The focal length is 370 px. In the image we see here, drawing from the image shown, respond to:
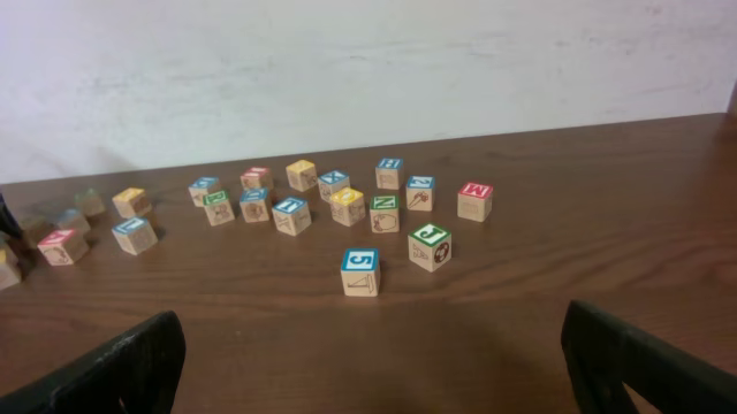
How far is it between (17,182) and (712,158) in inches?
41.98

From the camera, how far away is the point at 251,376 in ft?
0.90

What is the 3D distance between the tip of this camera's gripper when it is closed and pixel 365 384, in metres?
0.19

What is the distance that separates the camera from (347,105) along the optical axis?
58.4cm

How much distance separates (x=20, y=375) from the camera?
0.30 metres

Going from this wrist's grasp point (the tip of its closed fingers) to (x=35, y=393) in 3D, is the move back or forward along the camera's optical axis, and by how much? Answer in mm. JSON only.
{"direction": "back", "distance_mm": 36}

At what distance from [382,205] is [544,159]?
26.3 cm

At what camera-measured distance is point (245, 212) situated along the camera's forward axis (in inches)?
17.79

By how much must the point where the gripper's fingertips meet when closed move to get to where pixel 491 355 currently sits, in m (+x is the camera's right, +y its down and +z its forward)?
(0.091, 0.074, 0.174)

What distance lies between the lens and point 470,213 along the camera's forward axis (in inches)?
16.30

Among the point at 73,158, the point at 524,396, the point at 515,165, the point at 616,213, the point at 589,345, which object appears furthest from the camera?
the point at 73,158

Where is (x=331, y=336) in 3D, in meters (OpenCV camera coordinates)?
(-0.027, 0.105, 0.299)

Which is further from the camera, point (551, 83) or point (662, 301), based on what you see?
point (551, 83)

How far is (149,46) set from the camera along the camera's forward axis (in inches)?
21.18

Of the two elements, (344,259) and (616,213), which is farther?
(616,213)

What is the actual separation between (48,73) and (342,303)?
583mm

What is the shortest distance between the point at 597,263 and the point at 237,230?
1.245 ft

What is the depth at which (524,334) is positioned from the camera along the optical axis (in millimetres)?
281

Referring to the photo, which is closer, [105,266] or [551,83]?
[105,266]

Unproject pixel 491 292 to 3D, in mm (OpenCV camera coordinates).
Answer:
(108, 75, 320)

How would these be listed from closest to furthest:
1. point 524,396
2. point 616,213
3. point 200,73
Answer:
point 524,396
point 616,213
point 200,73

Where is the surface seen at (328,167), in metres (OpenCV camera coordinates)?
(-0.055, -0.058, 0.570)

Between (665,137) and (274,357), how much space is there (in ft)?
1.97

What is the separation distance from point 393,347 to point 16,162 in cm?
72.9

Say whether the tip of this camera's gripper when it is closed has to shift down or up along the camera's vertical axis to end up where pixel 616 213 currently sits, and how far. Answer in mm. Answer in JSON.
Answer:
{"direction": "up", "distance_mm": 26}

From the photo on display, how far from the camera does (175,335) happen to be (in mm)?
92

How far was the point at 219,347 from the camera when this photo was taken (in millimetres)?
301
